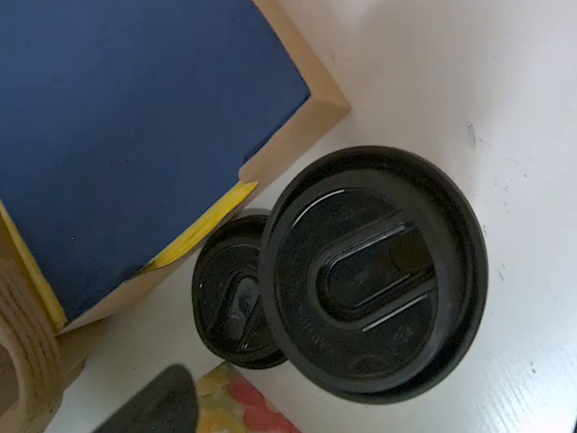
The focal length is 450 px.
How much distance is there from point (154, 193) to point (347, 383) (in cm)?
17.1

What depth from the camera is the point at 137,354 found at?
36.8 cm

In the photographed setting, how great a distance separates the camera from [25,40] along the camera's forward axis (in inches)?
12.84

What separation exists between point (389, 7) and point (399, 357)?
0.654 feet

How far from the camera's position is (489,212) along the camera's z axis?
9.80 inches

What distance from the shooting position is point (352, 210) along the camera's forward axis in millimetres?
162

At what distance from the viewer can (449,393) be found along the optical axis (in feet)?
0.89

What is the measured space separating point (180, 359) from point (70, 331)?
67mm

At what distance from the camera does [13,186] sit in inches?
13.24

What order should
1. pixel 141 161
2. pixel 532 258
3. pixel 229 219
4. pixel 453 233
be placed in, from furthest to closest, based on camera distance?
pixel 229 219, pixel 141 161, pixel 532 258, pixel 453 233

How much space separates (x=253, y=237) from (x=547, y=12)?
0.721 feet

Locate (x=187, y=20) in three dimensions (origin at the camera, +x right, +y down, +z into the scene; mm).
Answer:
(-56, -107, 272)

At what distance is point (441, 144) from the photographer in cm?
25.8

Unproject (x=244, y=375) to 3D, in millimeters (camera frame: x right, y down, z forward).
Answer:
(-23, 93, 331)

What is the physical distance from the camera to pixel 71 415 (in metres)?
0.40

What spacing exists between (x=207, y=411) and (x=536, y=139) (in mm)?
238

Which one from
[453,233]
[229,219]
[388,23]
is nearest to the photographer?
[453,233]

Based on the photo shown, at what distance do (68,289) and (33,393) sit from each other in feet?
0.17

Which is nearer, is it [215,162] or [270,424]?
[215,162]

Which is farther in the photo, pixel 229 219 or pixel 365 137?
pixel 229 219

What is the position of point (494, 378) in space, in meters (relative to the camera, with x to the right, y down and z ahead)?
(0.120, 0.088, 0.258)

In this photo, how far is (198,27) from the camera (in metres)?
0.27

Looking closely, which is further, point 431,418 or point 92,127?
point 92,127
